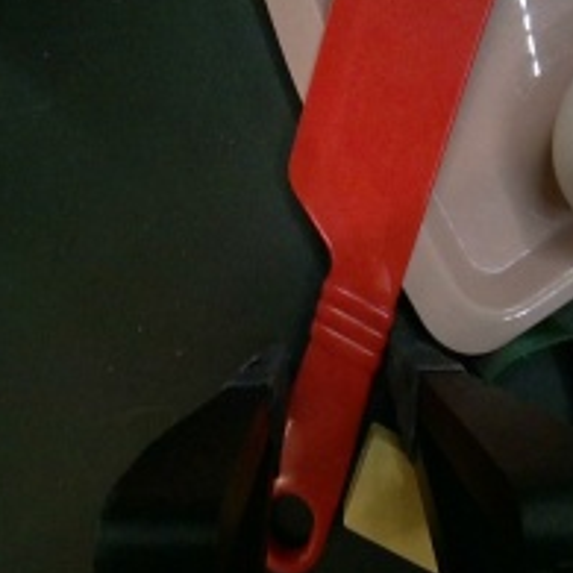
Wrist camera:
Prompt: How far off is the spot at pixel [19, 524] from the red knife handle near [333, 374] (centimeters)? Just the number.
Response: 12.1

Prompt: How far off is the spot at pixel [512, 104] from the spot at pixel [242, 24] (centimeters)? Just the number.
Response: 8.1

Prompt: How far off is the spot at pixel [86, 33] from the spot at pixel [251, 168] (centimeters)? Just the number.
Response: 6.0

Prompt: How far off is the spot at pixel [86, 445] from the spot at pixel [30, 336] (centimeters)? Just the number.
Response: 3.3

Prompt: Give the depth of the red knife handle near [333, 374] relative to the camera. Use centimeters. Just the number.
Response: 13.5

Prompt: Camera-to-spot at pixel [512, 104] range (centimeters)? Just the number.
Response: 13.0

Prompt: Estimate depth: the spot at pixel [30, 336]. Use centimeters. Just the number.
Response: 15.9

